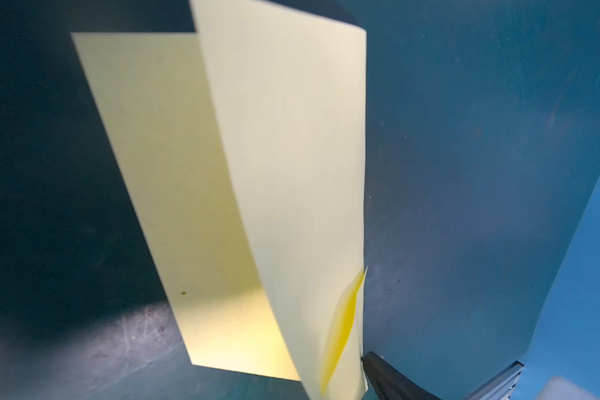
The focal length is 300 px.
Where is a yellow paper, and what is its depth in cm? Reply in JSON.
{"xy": [142, 69], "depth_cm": 8.3}
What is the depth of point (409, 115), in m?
0.156
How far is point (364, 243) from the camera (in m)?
0.164
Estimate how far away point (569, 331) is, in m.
0.463
